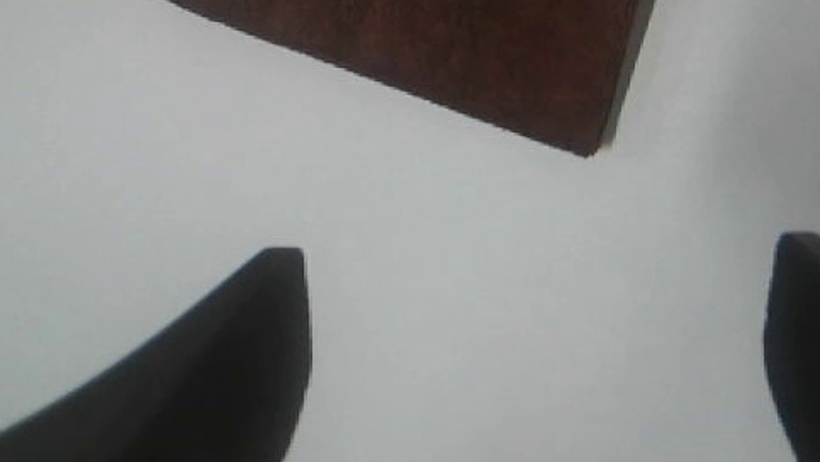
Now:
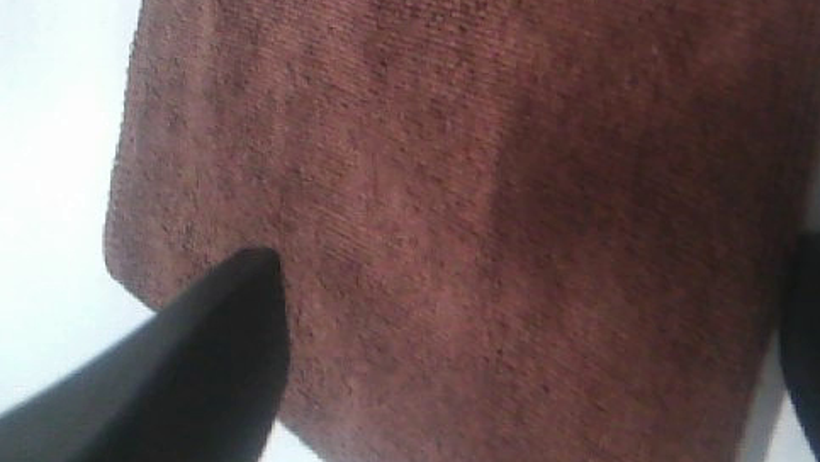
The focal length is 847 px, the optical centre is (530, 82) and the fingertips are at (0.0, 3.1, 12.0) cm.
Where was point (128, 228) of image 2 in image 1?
out of view
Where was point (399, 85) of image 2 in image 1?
out of view
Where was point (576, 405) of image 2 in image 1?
out of view
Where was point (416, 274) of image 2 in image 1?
out of view
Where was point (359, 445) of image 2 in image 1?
[381, 45]
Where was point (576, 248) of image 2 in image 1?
out of view
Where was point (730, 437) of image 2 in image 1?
out of view
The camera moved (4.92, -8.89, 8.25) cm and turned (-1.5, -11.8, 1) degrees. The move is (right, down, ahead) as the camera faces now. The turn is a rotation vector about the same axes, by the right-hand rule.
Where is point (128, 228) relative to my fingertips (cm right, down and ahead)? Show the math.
Same point in image 1: out of view, so can't triangulate
Depth by eye ≈ 21.7 cm
Right of the camera = (x - centre x) * depth / focal length = (128 - 530) * 21.7 / 847 = -10.3 cm
Down from the camera = (y - centre y) * depth / focal length = (228 - 82) * 21.7 / 847 = 3.7 cm
From the fingertips = (right, down, depth) - fingertips = (-10.3, 3.7, 21.7) - (0.0, 3.1, 12.0) = (-10.3, 0.6, 9.7) cm
Between the fingers? no
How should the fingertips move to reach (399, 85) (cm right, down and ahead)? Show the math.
Same point in image 1: out of view, so can't triangulate
Depth by eye ≈ 15.0 cm
Right of the camera = (x - centre x) * depth / focal length = (399 - 530) * 15.0 / 847 = -2.3 cm
Down from the camera = (y - centre y) * depth / focal length = (85 - 82) * 15.0 / 847 = 0.1 cm
From the fingertips = (right, down, depth) - fingertips = (-2.3, 0.1, 15.0) - (0.0, 3.1, 12.0) = (-2.3, -3.0, 3.0) cm
Between the fingers? no
